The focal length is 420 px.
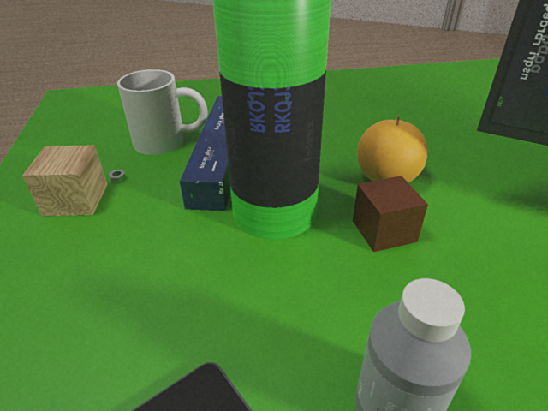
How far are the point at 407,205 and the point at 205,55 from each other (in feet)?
8.13

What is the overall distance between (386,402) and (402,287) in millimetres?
139

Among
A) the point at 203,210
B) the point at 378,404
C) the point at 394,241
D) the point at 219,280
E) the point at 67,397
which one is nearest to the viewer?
the point at 378,404

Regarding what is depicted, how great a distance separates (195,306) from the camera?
34.8 centimetres

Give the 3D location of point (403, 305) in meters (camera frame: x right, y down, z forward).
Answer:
(0.066, 0.051, 0.213)

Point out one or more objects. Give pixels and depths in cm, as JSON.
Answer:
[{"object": "nut", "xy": [117, 176], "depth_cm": 48.2}, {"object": "mug", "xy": [157, 110], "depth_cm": 50.0}, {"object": "bottle", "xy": [415, 351], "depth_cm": 21.4}, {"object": "block", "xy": [66, 180], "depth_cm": 41.3}]

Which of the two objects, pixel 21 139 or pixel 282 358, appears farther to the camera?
pixel 21 139

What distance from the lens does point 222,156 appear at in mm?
458

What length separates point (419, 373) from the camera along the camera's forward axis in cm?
21.4

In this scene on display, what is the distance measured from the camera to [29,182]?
0.41 m

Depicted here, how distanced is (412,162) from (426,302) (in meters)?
0.25

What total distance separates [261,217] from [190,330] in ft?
0.40

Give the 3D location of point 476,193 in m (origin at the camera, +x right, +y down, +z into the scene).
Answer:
(0.223, -0.014, 0.464)

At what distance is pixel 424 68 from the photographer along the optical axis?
750mm

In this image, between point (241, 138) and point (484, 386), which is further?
point (241, 138)

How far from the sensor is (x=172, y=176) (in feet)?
1.62

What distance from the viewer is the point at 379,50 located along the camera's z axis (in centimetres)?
263.0

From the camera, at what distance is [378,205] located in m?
0.37
